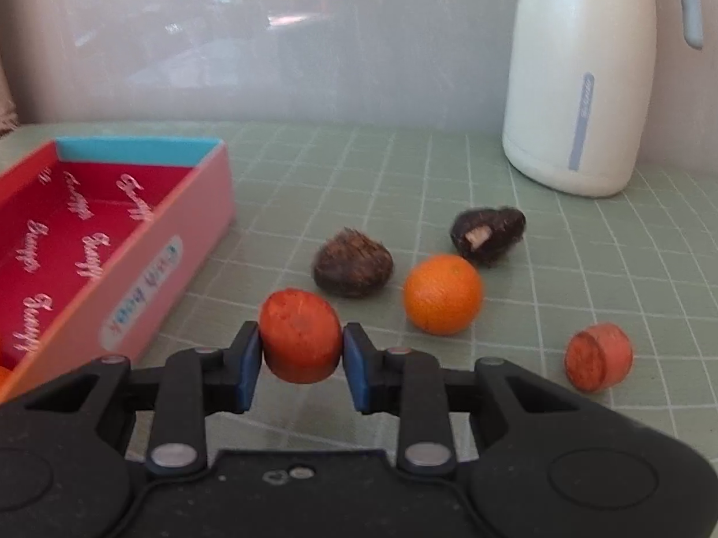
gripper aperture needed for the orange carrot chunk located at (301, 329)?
Just about 2 centimeters.

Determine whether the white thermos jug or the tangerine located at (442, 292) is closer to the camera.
The tangerine, I think.

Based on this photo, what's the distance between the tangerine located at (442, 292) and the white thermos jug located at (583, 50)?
The distance is about 21 centimeters.

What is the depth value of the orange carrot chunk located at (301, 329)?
It's 12 centimeters away.

